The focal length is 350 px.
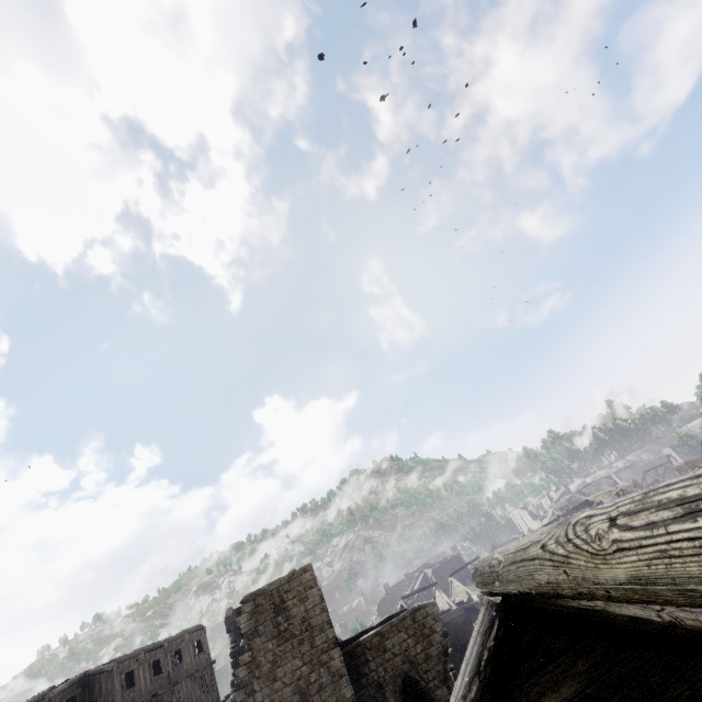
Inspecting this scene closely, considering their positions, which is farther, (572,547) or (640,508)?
(572,547)

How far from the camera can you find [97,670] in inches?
947

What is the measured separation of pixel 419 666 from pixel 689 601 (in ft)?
80.0

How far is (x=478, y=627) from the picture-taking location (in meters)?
3.98

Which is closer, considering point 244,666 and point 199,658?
point 244,666

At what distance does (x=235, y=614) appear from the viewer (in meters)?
23.1

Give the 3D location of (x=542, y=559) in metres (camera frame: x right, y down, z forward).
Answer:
(1.32, 1.45, 2.43)

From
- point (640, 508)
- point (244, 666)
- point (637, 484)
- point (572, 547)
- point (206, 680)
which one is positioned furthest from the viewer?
point (637, 484)

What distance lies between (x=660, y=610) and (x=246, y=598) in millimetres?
21291

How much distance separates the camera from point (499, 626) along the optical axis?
3.87 metres

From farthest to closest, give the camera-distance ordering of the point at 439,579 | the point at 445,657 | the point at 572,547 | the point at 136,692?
1. the point at 439,579
2. the point at 136,692
3. the point at 445,657
4. the point at 572,547

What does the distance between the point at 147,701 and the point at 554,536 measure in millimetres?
35585

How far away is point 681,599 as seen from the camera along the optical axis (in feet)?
4.51

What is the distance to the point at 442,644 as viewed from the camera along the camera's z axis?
19.8m

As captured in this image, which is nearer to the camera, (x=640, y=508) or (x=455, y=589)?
(x=640, y=508)

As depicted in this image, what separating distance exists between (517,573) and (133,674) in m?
34.4

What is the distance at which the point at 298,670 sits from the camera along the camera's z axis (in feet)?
59.2

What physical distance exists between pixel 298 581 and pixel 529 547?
21.6 m

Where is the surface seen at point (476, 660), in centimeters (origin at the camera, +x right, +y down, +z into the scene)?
(134, 331, 375)

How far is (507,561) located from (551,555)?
3.51 feet

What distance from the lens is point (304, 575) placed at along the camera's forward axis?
20359 millimetres

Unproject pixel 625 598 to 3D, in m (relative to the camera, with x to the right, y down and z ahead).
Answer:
(1.36, 1.22, 1.73)

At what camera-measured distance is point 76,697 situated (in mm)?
23094
